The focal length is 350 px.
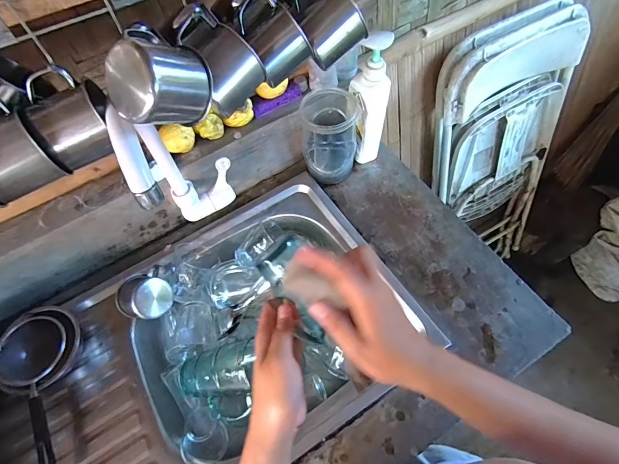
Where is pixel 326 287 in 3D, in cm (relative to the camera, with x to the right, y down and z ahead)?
(1.5, 4.9, 31.0)

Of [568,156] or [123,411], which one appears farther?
[568,156]

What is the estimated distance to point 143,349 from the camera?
57.4 centimetres

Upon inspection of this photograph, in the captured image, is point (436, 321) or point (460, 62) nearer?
point (436, 321)

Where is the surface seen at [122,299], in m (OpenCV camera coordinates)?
(-0.307, 0.110, 0.572)

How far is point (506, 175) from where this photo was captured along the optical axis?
1.048 m

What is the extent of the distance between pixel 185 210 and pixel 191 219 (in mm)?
23

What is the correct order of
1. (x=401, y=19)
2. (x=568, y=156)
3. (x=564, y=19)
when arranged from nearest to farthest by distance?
(x=401, y=19), (x=564, y=19), (x=568, y=156)

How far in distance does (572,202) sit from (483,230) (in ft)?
1.064

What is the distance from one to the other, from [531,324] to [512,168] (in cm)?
65.6

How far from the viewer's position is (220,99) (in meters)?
0.339

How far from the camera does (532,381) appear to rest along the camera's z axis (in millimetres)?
1158

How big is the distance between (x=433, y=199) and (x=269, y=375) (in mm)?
483

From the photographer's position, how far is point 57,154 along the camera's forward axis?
0.323 m

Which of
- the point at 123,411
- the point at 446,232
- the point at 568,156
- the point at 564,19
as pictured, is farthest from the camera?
the point at 568,156

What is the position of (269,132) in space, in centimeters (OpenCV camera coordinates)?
(-7.2, -18.0, 62.8)

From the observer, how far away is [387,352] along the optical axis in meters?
0.307

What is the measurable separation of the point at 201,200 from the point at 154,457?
370 mm

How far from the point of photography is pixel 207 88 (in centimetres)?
32.3

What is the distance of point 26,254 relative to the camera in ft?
1.765

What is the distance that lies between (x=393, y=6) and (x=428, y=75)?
0.206 meters

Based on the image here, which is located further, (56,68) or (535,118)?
(535,118)

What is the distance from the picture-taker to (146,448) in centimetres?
48.3
